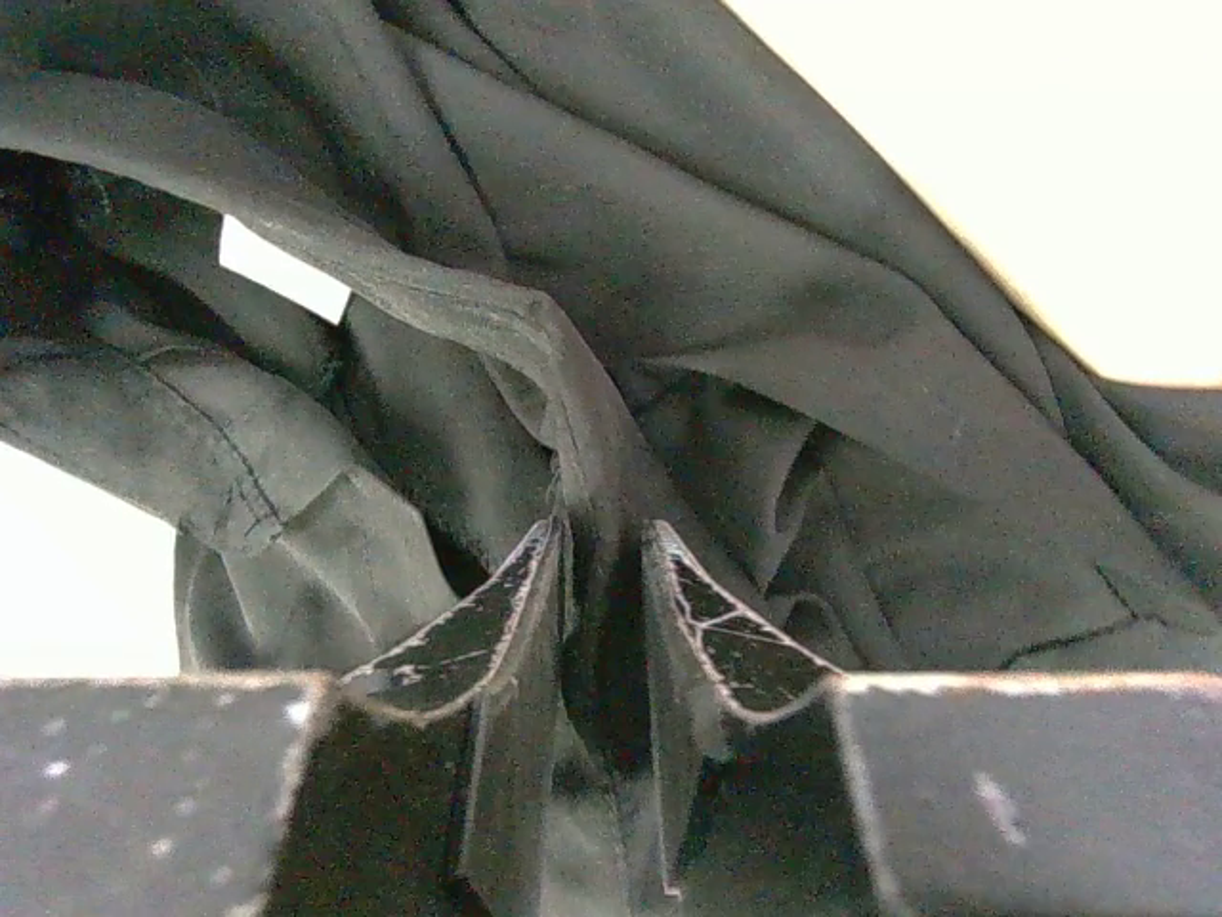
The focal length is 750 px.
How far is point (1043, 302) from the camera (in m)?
0.142
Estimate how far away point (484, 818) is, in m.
0.063
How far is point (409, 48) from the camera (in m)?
0.161
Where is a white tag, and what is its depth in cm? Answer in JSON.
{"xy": [249, 256], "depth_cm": 17.8}
